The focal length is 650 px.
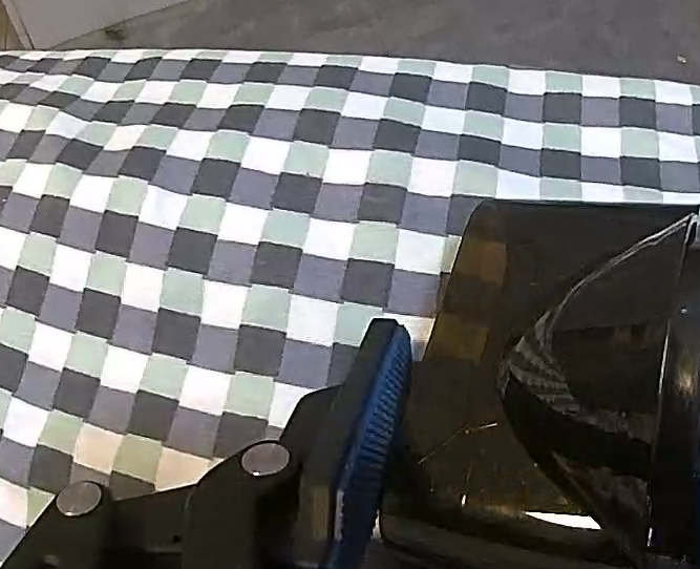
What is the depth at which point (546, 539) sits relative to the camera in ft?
0.270

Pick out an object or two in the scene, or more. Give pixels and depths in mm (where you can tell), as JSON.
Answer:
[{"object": "checked tablecloth", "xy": [75, 253], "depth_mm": 147}, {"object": "dark see-through plastic container", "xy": [547, 400]}]

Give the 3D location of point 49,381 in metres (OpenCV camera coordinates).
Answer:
(-0.069, 0.024, 0.136)

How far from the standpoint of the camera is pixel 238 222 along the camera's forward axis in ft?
0.483

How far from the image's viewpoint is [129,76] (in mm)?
176

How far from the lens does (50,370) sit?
13.7cm

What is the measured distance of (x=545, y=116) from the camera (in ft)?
0.509

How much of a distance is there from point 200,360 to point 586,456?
82mm

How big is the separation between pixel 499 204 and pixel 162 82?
0.332ft

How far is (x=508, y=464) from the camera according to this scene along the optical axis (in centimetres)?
9.0

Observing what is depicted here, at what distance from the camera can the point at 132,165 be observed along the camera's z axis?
155 millimetres

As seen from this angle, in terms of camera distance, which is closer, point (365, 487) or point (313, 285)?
point (365, 487)

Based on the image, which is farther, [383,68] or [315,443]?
[383,68]

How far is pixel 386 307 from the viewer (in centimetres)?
13.7

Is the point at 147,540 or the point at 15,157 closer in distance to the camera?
the point at 147,540

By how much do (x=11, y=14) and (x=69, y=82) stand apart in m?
0.870

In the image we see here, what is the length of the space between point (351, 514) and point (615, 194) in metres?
0.100

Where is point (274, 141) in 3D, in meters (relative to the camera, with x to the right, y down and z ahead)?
(-0.019, -0.034, 0.155)
